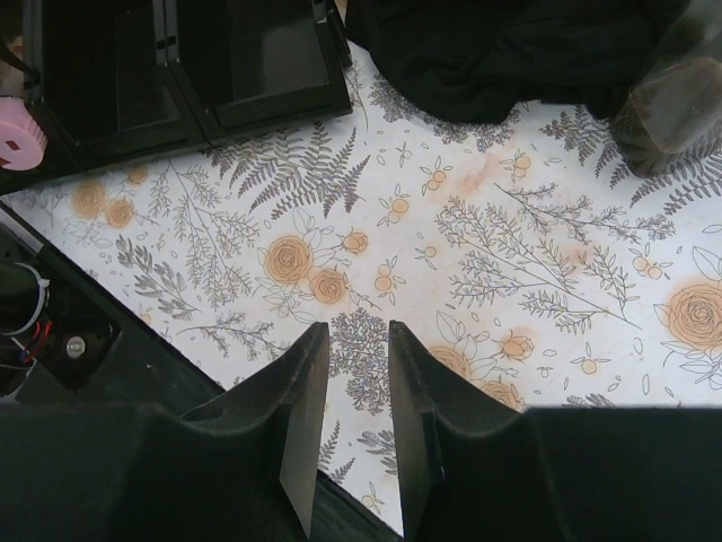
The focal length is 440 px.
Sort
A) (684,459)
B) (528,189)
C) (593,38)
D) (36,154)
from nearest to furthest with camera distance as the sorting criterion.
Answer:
(684,459)
(593,38)
(528,189)
(36,154)

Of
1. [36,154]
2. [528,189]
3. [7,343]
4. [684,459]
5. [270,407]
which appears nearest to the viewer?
[684,459]

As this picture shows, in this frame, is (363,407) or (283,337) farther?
(283,337)

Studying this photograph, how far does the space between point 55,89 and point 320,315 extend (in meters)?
0.275

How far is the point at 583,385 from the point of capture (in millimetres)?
290

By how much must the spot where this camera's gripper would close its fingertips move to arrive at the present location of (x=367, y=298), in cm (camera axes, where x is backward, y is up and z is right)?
(-18.5, 0.2, 0.6)

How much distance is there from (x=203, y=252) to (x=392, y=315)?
17.0cm

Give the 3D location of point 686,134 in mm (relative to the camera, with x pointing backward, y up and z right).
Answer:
(-244, 78, 181)

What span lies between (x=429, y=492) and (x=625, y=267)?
0.959 feet

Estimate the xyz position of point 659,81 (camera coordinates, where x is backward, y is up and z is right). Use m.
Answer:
(-0.237, 0.105, 0.162)

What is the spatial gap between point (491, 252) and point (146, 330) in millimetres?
293

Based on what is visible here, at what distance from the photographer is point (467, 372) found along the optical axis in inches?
12.16

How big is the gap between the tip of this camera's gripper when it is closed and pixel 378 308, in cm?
18.2

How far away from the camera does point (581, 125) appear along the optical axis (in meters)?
0.317

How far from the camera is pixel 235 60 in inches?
15.22

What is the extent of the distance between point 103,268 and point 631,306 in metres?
0.426

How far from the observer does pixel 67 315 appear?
1.288ft

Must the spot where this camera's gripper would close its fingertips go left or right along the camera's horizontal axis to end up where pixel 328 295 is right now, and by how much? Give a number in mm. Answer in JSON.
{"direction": "left", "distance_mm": 24}

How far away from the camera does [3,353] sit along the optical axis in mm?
400

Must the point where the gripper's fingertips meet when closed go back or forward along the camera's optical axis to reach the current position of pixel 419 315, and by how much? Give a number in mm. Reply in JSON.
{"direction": "forward", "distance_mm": 174}

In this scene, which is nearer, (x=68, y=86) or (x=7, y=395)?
(x=68, y=86)

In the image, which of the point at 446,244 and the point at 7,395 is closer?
the point at 446,244

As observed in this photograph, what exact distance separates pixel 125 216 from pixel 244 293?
143mm

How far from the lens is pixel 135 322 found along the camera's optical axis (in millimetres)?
384

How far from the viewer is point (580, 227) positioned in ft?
1.004

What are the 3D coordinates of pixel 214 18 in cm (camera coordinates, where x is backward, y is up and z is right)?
(-36.9, 21.6, -12.3)

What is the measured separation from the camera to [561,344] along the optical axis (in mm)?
297
